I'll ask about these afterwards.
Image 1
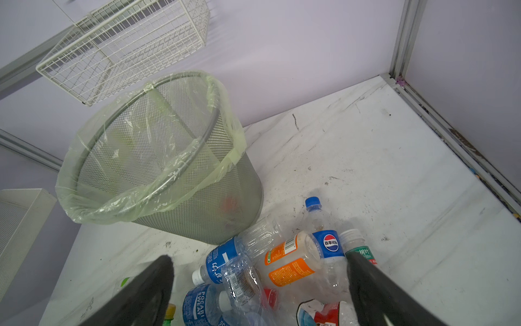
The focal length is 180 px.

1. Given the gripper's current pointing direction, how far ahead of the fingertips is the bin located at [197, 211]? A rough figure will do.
about 6 inches
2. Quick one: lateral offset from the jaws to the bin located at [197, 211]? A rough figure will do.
left: 4 inches
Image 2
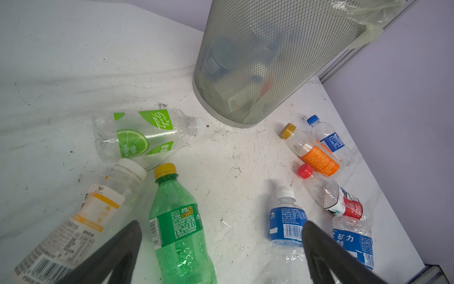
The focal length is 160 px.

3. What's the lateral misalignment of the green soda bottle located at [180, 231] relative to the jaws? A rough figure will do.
left: 2 inches
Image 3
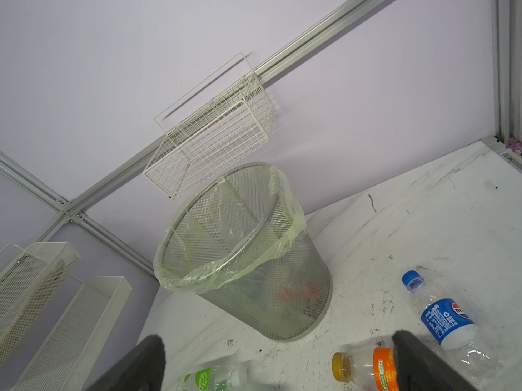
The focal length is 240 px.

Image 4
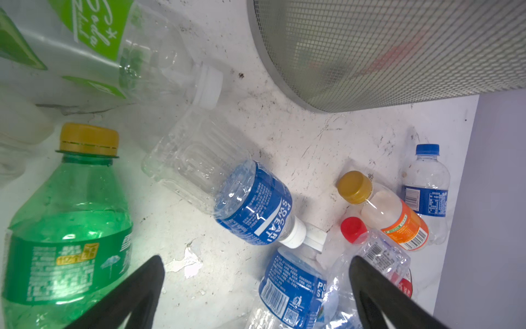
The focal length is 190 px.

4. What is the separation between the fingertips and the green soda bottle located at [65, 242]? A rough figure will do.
about 4 inches
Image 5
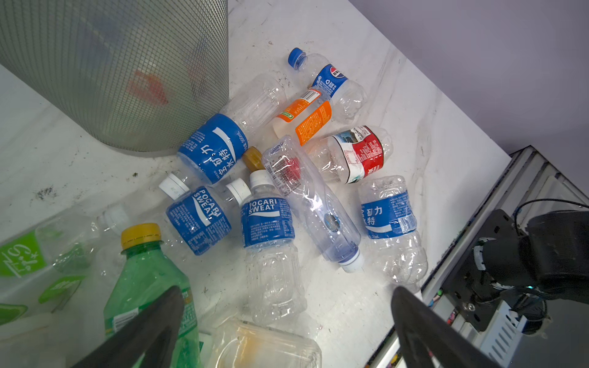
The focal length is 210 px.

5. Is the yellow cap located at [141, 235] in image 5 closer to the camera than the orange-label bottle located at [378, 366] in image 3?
yep
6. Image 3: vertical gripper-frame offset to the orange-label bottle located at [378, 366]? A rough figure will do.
down: 10 inches
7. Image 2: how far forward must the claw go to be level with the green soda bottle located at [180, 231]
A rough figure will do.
about 2 inches
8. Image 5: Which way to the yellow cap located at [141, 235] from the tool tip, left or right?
left
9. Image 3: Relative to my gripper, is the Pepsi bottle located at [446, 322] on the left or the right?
right
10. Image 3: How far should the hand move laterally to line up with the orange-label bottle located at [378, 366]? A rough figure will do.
right: 6 inches
